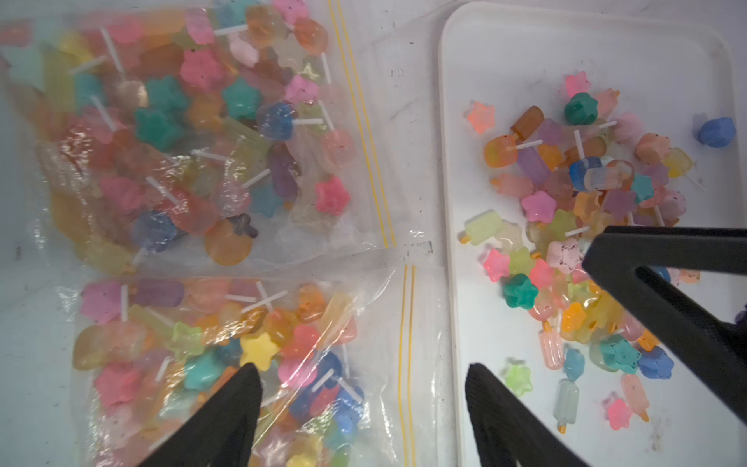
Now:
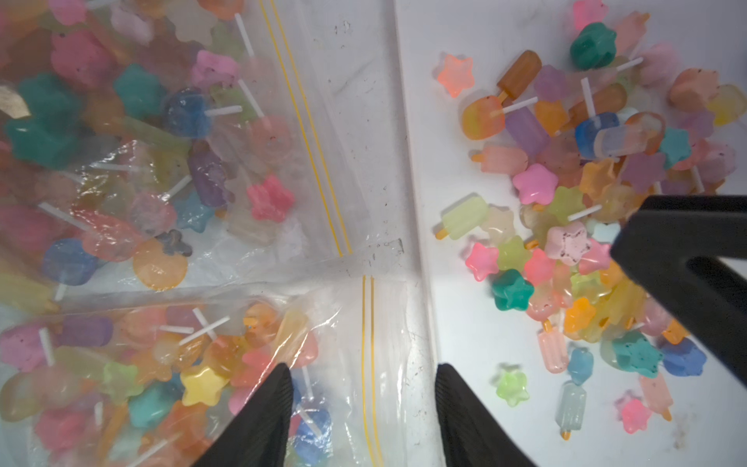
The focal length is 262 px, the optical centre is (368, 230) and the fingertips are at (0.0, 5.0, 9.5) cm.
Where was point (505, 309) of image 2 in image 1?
[515, 307]
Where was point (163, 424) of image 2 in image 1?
[216, 386]
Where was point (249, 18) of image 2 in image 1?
[331, 56]
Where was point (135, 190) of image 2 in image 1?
[222, 176]
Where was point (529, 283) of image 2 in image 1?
[534, 285]
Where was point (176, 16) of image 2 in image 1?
[279, 48]
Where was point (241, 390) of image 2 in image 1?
[289, 360]
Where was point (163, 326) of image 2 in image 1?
[228, 295]
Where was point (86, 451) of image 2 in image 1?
[143, 405]
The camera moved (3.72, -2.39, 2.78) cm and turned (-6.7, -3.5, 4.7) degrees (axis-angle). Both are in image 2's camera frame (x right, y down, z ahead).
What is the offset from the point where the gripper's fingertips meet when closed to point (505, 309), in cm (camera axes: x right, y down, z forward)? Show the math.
Match in image 1: (515, 307)
Lens distortion: small
Corrected for the turn = (515, 307) rotated by (6.7, 3.5, -4.7) degrees = (538, 264)
Disparity in y = 264 - 309 = -45 px
Pixels from centre = 264 - 230 = 34 px
Depth = (focal length * move down - pixels from centre * move ahead) / disparity = (262 * (-2.39) - 34 * 2.78) / (-45) = (-626.18 - 94.52) / (-45) = -720.7 / (-45) = 16.0 cm
Right of the camera: about 8.4 cm
Down from the camera: about 4.6 cm
Offset = (right, down, depth) - fingertips = (8.4, 4.6, 16.0) - (0.0, 5.0, 9.5) = (8.4, -0.4, 6.5) cm
Would the fingertips close on that exact spot? no
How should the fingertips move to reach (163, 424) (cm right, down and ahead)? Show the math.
Match in image 1: (216, 386)
Lens distortion: small
Corrected for the turn = (216, 386) rotated by (6.7, 3.5, -4.7) degrees = (256, 353)
Disparity in x = 256 - 163 = 93 px
Pixels from centre = 256 - 368 = -112 px
Depth = (focal length * move right - pixels from centre * move ahead) / disparity = (262 * 3.72 - (-112) * 2.78) / 93 = (974.64 - (-311.36)) / 93 = 1286 / 93 = 13.8 cm
Right of the camera: about -10.8 cm
Down from the camera: about 9.6 cm
Offset = (right, down, depth) - fingertips = (-10.8, 9.6, 13.8) - (0.0, 5.0, 9.5) = (-10.8, 4.6, 4.3) cm
Would the fingertips close on that exact spot? no
